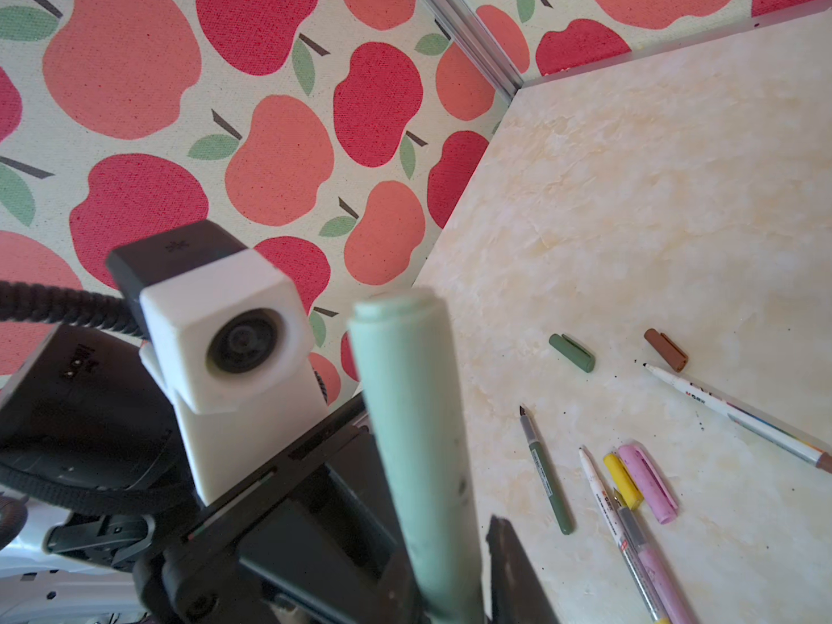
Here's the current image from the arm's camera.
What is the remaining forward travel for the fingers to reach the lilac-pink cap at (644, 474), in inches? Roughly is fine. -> 6 inches
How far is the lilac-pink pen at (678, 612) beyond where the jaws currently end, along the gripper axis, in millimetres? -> 79 millimetres
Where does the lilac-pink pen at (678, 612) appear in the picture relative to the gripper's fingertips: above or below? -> below
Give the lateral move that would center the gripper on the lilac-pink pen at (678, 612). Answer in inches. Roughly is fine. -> right 6 inches
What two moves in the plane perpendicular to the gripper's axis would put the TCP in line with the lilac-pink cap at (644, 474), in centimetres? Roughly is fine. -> right 15 centimetres and down 14 centimetres
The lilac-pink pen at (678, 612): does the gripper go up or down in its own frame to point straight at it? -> down
